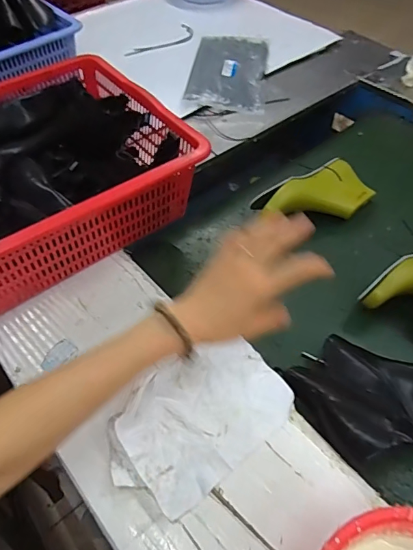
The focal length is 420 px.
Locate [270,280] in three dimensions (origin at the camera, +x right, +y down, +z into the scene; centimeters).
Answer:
(6.6, 0.6, 43.5)

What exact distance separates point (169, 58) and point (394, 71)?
0.564 m

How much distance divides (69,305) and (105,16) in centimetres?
97.7

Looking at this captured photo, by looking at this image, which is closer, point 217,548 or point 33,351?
point 217,548

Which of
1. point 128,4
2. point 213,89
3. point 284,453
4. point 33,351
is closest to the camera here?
point 284,453

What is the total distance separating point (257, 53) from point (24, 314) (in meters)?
0.853

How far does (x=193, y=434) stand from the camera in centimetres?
48.6

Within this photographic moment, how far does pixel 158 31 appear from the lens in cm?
116.1

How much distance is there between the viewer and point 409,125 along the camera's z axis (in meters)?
0.970

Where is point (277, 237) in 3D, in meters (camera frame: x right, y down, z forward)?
(0.075, -0.040, 0.448)

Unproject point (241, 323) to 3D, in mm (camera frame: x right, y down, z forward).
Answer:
(36, 49, 431)

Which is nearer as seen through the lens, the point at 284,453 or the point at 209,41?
the point at 284,453

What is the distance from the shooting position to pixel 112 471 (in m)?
0.473

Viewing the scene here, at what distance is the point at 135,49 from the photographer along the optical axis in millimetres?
1084

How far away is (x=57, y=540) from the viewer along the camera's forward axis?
42.54 inches

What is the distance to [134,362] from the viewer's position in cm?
39.5

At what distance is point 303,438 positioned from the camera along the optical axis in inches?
19.40

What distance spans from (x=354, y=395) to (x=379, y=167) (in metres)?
0.521

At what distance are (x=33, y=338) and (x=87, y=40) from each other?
846mm

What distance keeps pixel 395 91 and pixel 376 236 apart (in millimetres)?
479

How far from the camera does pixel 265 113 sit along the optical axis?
947mm

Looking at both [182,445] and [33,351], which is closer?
[182,445]

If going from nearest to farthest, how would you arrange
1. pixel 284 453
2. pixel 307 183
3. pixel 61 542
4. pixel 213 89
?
pixel 284 453, pixel 307 183, pixel 213 89, pixel 61 542
